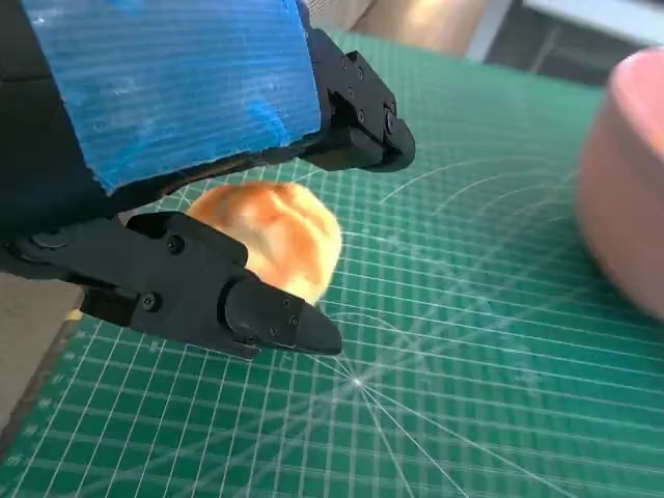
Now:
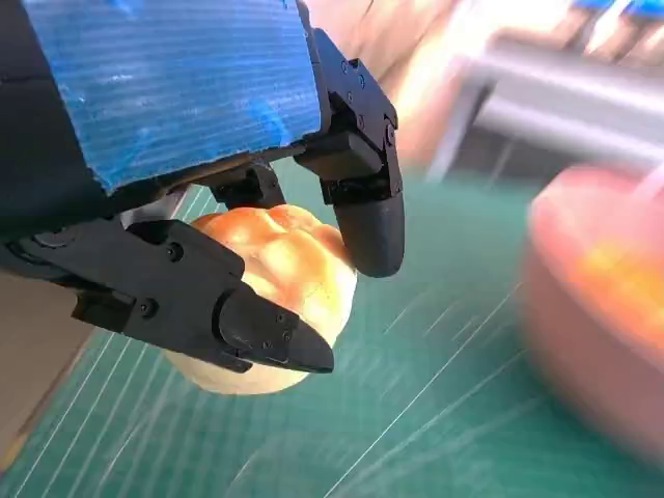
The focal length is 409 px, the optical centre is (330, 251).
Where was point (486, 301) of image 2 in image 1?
[529, 190]
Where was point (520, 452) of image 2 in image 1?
[560, 339]
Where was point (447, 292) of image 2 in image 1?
[488, 179]
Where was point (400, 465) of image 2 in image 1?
[436, 348]
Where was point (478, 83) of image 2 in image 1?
out of view
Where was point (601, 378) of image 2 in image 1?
out of view
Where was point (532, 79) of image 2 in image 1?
out of view
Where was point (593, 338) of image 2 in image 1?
out of view
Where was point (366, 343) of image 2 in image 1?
[400, 230]
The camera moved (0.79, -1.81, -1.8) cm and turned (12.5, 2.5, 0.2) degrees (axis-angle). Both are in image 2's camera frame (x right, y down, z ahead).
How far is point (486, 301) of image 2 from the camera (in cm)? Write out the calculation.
Match in image 1: (529, 190)
Lens distortion: small
Without the rotation = (529, 190) rotated by (-12.5, -2.5, -0.2) degrees = (506, 279)
Disparity in y = 279 - 301 = -22 px
Pixels from centre = 279 - 251 = 28 px
Depth = (focal length * move down - pixels from centre * move ahead) / disparity = (409 * (-1.81) - 28 * (-1.8)) / (-22) = (-740.29 - (-50.4)) / (-22) = -689.89 / (-22) = 31.4 cm
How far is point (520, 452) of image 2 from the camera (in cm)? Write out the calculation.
Match in image 1: (560, 339)
Lens distortion: small
Without the rotation = (560, 339) rotated by (-12.5, -2.5, -0.2) degrees = (553, 434)
Disparity in x = 553 - 520 = 33 px
Pixels from centre = 553 - 330 = 223 px
Depth = (focal length * move right - pixels from centre * move ahead) / disparity = (409 * 0.79 - 223 * (-1.8)) / 33 = (323.11 - (-401.4)) / 33 = 724.51 / 33 = 22.0 cm
